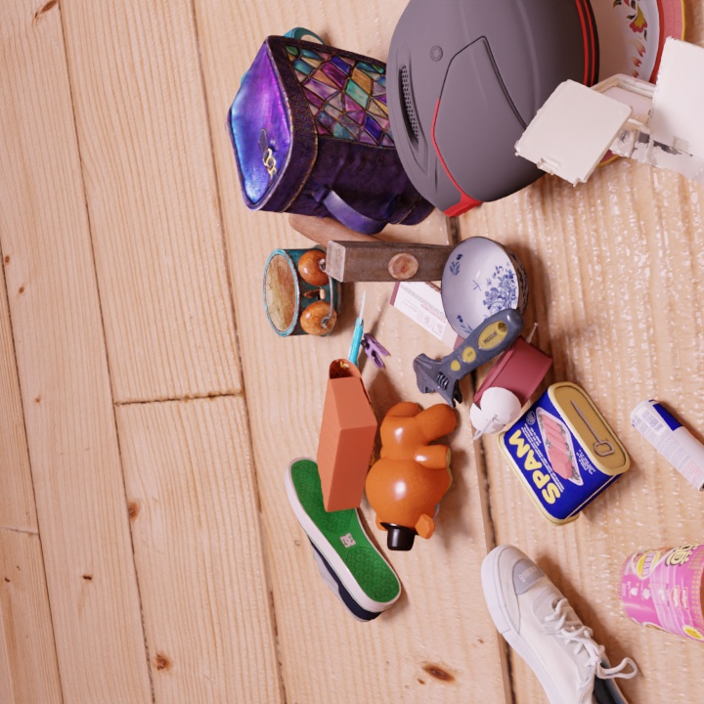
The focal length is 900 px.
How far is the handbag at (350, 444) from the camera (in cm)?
112.2
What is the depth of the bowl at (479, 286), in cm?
94.9
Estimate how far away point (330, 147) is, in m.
0.926
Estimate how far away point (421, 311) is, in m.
1.030
